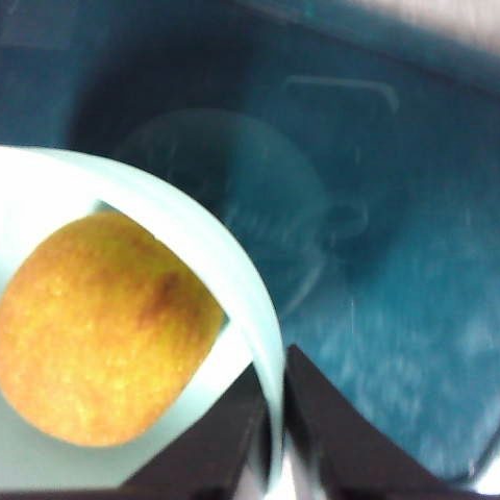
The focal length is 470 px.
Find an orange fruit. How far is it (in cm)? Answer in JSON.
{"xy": [106, 325], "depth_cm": 11.9}
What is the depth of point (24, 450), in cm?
14.1
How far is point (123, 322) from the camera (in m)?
0.12
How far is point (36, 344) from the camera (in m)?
0.12
